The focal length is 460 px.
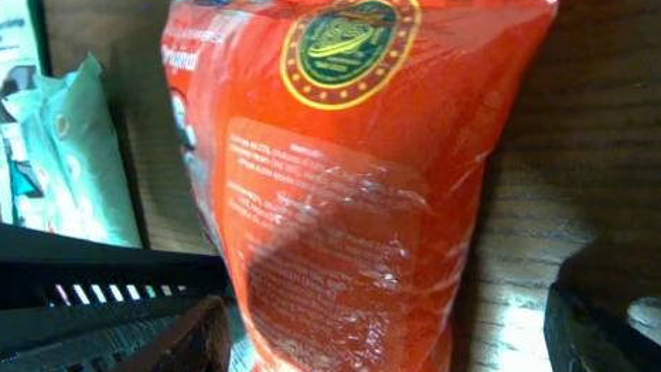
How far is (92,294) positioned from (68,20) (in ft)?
0.59

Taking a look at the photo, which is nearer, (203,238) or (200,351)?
(200,351)

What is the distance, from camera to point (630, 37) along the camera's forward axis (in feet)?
0.24

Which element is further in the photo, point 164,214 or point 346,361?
point 164,214

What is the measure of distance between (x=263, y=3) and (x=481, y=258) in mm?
77

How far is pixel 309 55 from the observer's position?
0.293 feet

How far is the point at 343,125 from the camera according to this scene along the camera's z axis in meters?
0.08

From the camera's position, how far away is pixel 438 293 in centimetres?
8.5

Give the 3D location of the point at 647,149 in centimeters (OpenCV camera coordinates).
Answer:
(5.6, -0.6, 7.6)

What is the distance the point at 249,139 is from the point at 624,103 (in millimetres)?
72

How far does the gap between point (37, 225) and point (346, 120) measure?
0.927ft

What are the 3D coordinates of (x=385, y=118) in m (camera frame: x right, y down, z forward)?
(0.010, -0.012, 0.079)

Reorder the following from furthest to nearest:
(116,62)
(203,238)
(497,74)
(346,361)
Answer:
(116,62), (203,238), (346,361), (497,74)

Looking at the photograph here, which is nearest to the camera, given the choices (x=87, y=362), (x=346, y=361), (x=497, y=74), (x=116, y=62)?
(x=497, y=74)

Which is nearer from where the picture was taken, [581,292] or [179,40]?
[581,292]

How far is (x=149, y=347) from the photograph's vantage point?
0.07m

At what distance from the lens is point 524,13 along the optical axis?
0.08 meters

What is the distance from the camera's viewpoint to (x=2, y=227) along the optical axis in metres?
0.14

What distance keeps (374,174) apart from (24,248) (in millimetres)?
106

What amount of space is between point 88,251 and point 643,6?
0.15m

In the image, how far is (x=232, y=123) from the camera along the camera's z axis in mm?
99

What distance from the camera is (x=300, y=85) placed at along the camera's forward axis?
0.09 meters

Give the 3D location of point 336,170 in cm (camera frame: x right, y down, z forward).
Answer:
(0.1, -0.3, 8.5)
